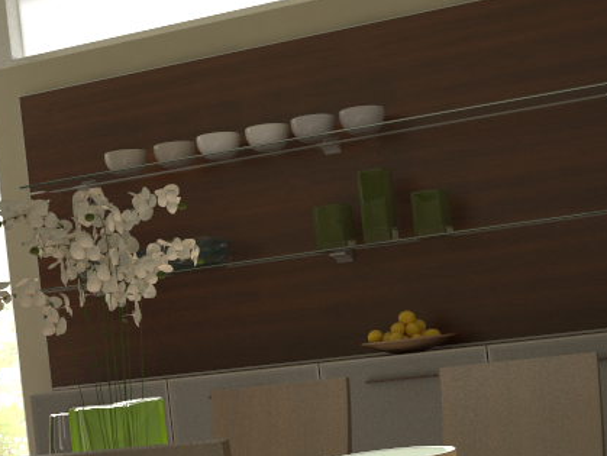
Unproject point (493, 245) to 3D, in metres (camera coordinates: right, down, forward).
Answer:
(0.68, 0.06, 4.57)

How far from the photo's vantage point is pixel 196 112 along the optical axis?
5105 millimetres

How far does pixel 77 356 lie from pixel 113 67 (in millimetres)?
1182

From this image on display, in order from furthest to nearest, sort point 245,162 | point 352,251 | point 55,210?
point 55,210 → point 245,162 → point 352,251

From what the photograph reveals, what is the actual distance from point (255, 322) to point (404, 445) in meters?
0.91

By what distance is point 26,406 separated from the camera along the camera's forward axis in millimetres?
5452

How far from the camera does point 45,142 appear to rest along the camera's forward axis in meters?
5.40

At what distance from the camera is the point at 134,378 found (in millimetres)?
5187

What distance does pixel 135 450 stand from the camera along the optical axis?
4.09 feet

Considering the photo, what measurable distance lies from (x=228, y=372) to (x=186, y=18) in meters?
1.54

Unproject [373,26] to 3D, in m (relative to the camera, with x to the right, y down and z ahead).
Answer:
(0.26, -0.74, 4.80)

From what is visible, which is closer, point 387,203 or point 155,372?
point 387,203

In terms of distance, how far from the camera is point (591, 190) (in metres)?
4.42

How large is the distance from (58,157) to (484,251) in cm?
186

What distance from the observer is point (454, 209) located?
15.2 ft

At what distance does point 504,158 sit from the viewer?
4559 mm

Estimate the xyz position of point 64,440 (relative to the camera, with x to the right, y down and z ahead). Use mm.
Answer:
(-426, 381, 2305)

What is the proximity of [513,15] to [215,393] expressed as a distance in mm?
2110

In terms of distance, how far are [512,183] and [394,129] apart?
1.51 ft

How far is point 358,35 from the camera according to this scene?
4.82 metres

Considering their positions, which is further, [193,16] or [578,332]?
[193,16]

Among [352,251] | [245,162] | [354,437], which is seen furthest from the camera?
[245,162]
